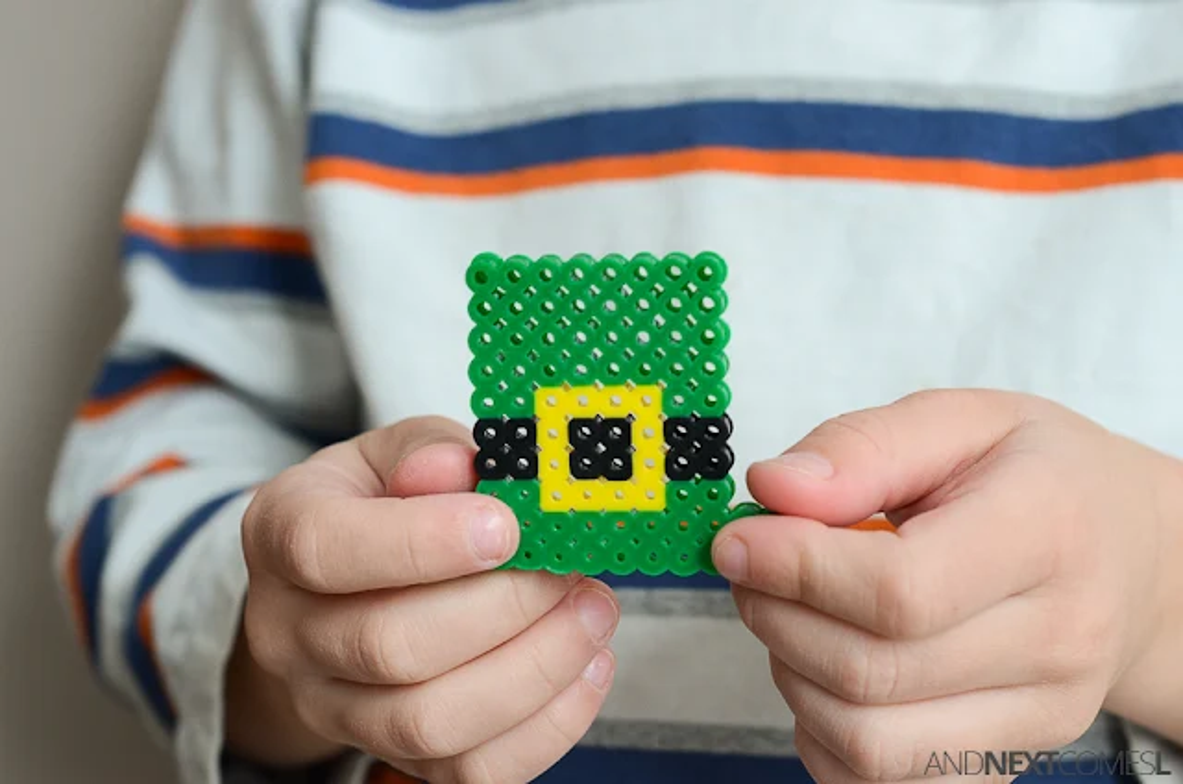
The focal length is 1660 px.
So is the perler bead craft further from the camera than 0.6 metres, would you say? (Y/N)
N.

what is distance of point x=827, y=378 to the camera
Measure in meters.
0.340 metres.

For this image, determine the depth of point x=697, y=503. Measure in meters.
0.257 metres.

